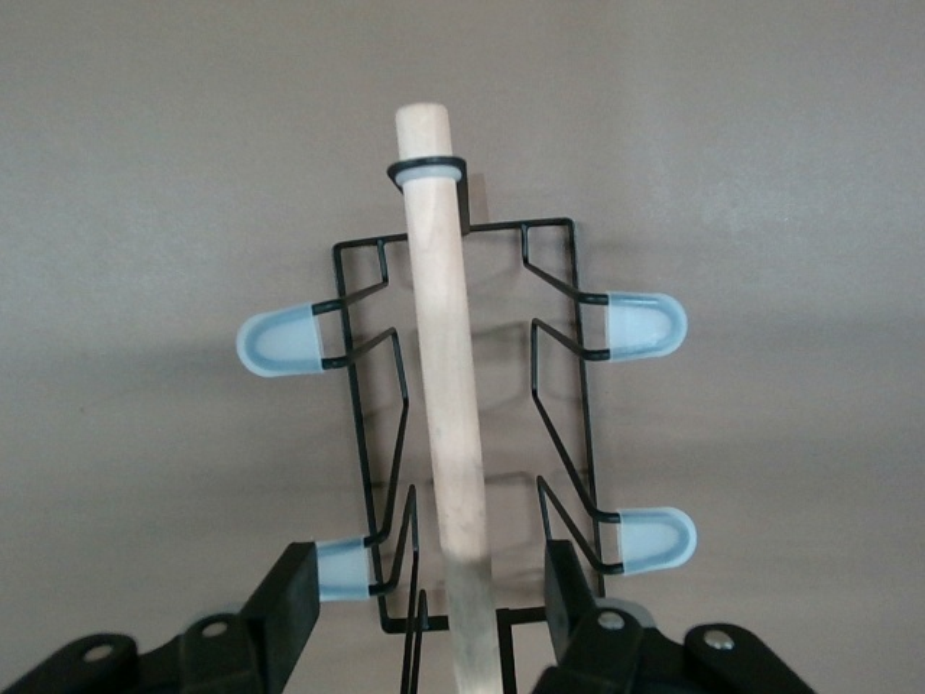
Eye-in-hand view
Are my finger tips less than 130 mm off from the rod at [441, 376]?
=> Yes
